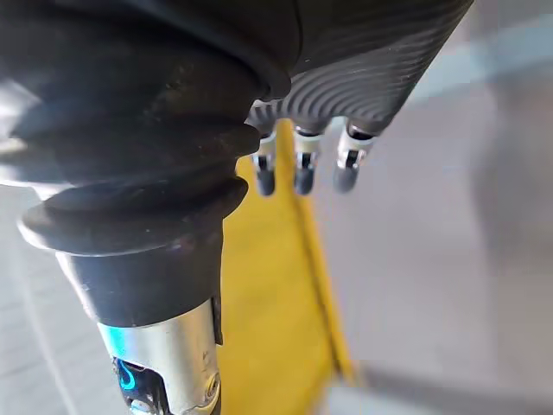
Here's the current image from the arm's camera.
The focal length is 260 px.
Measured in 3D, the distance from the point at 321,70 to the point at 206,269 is 66 millimetres.
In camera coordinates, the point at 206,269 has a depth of 70 millimetres.
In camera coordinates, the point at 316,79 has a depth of 81 millimetres.
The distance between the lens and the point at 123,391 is 73 millimetres.
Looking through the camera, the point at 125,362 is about 69 millimetres away.
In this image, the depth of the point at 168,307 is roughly 66 millimetres.
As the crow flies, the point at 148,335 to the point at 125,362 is 10 millimetres.
